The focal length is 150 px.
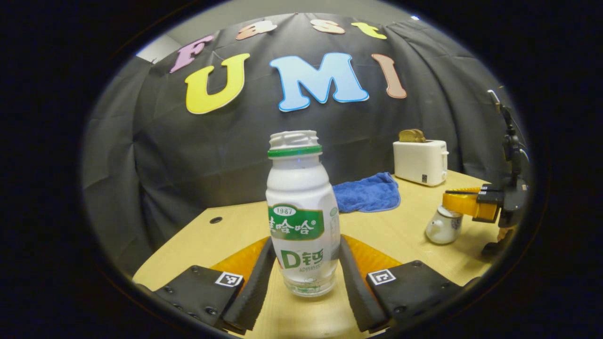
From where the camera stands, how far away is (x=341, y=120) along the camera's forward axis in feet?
1.821

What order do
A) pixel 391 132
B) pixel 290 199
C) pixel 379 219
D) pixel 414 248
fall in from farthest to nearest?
pixel 391 132 → pixel 379 219 → pixel 414 248 → pixel 290 199

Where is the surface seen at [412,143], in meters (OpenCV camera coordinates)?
(0.415, -0.123, 0.448)

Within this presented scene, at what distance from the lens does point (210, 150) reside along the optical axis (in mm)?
542

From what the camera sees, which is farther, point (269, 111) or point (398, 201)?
point (269, 111)

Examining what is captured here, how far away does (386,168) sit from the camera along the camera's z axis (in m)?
0.611

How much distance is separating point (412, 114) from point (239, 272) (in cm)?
89.3

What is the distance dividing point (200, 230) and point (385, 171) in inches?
31.65

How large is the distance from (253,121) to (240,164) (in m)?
0.197

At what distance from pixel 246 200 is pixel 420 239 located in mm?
620

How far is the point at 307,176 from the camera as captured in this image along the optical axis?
9.3cm

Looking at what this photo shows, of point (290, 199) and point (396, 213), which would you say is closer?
point (290, 199)

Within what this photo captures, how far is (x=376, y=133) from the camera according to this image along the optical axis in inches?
22.67

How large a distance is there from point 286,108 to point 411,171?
0.565 meters

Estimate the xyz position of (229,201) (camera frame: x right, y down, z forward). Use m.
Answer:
(-0.320, 0.147, 0.596)

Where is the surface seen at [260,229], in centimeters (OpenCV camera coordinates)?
(-12.2, 19.0, 40.3)

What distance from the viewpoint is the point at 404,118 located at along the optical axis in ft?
1.874

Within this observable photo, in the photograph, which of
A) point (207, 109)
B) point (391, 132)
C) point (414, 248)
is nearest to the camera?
point (414, 248)

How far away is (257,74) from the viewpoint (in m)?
0.490

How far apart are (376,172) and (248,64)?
79.9cm

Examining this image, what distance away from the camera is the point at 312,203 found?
9.0 cm

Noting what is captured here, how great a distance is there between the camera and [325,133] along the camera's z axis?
562 millimetres

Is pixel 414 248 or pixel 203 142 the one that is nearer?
pixel 414 248
